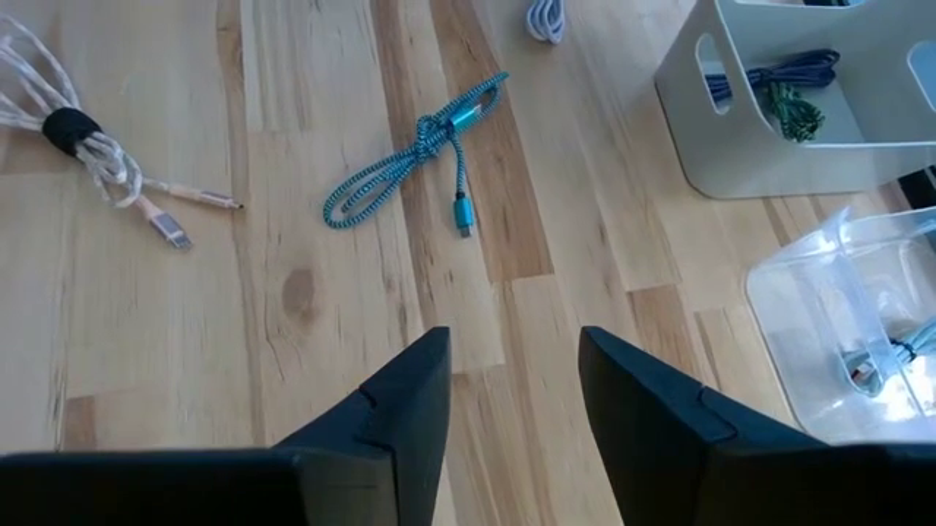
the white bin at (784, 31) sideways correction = 9.0 inches right.
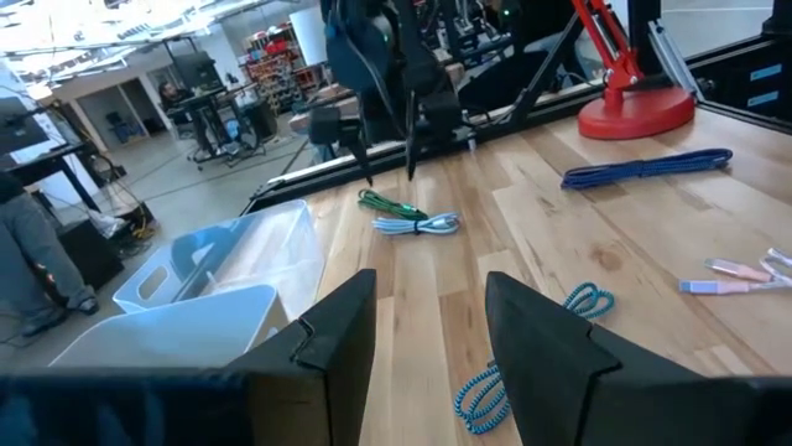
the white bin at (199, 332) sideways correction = 7.4 inches left.
